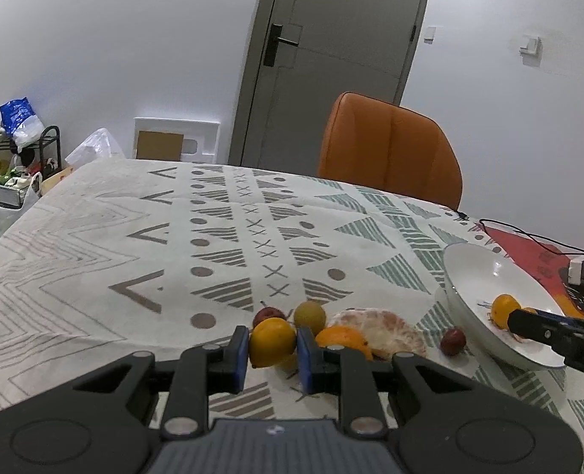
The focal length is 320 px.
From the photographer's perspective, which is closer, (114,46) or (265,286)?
(265,286)

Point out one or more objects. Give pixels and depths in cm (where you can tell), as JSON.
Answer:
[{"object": "small dark red fruit", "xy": [453, 341], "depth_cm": 24.0}, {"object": "rack", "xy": [9, 166]}, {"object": "small yellow-orange citrus", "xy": [271, 342], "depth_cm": 13.4}, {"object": "patterned tablecloth", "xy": [115, 246], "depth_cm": 26.3}, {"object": "orange chair", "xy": [390, 149], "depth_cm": 83.6}, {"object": "grey door", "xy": [320, 59], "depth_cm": 149.3}]

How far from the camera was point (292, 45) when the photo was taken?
4.677 feet

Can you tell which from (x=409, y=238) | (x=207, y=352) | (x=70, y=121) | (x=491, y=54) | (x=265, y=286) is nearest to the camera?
(x=207, y=352)

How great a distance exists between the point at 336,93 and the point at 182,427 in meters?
1.781

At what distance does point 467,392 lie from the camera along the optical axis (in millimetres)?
64

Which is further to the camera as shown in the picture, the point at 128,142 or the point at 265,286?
the point at 128,142

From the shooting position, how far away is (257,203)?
15.81 inches

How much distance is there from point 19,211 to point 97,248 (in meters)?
1.398

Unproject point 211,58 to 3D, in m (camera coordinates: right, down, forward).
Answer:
(-0.395, -0.916, 1.394)

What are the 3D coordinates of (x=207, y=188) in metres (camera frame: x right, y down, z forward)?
(-0.112, -0.067, 0.412)

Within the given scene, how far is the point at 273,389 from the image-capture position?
188 millimetres

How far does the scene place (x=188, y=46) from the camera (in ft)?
4.365

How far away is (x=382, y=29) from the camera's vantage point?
143.8cm

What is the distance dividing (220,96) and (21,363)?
63.38 inches

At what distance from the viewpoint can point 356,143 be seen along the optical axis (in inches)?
29.48

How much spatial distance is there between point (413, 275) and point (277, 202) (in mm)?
195

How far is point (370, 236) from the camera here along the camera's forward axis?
0.393m
